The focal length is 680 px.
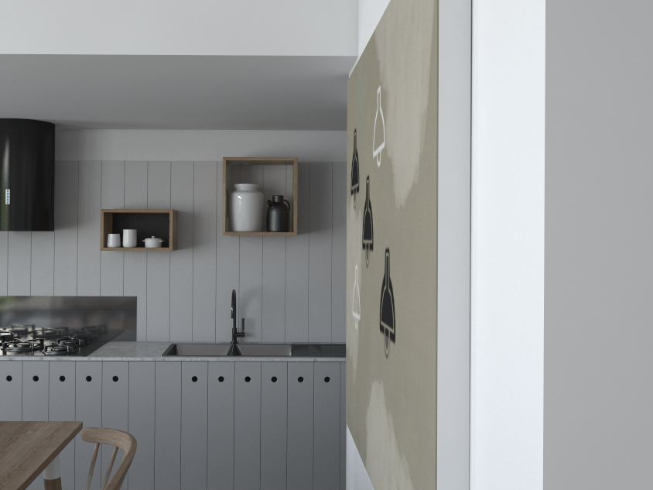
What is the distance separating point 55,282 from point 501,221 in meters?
3.93

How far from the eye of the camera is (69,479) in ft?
12.7

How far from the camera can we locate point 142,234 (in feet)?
14.5

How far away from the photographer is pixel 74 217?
4.38 meters

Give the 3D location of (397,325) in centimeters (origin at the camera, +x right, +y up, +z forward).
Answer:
(15, -18, 152)

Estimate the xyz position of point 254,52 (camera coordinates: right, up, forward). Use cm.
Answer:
(-28, 74, 259)

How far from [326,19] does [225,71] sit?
1.65 ft

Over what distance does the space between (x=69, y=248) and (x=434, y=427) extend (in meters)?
3.72

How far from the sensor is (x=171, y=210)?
13.8ft

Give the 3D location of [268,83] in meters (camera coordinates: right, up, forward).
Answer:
(-0.26, 0.74, 3.08)

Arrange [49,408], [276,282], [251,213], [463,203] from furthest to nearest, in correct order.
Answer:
[276,282]
[251,213]
[49,408]
[463,203]

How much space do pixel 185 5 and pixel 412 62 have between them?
1506 mm

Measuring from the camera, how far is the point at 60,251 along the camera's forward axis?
173 inches

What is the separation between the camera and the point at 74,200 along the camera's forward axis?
14.4ft

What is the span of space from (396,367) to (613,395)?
674 mm

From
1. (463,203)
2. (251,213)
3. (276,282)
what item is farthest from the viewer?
(276,282)

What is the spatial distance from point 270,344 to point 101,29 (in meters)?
2.43

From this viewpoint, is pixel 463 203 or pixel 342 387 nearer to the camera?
pixel 463 203

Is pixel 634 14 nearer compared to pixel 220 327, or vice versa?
pixel 634 14

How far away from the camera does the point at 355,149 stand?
2226 mm

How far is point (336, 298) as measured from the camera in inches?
179

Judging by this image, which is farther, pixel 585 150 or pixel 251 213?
pixel 251 213

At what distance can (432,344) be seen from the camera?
1.20 metres
